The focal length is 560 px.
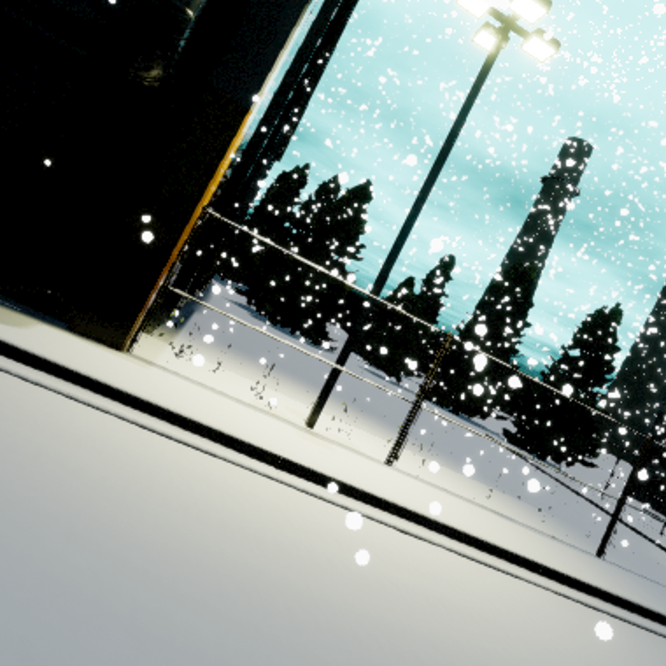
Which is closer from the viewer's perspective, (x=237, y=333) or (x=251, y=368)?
(x=251, y=368)

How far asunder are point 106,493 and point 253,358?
13.7m

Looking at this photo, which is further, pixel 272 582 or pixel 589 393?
pixel 589 393

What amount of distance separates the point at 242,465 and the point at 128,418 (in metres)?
1.66

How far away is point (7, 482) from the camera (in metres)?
5.12

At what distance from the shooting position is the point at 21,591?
392cm

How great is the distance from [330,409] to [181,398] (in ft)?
25.4

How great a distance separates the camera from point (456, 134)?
37.8 ft

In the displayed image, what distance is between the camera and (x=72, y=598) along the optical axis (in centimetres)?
408

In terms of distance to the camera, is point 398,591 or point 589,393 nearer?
point 398,591

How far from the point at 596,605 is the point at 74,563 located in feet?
28.7

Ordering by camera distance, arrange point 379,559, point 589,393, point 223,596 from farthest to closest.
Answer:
point 589,393
point 379,559
point 223,596

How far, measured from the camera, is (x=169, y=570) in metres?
4.92

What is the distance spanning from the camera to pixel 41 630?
3.68 m

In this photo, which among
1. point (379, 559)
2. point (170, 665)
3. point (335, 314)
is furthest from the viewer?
point (335, 314)

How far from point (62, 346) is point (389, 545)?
5.69m

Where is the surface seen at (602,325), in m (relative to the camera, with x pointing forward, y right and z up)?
(39.86, 20.04, 0.64)

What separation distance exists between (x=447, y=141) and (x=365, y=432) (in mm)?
7426

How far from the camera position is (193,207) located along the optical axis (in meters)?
10.3

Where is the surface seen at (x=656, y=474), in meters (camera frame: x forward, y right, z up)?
(47.83, 28.48, -12.25)

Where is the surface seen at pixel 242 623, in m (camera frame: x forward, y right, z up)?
(4.68, -0.67, -2.23)

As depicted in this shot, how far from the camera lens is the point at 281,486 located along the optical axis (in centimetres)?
828

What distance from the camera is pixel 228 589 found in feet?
16.6
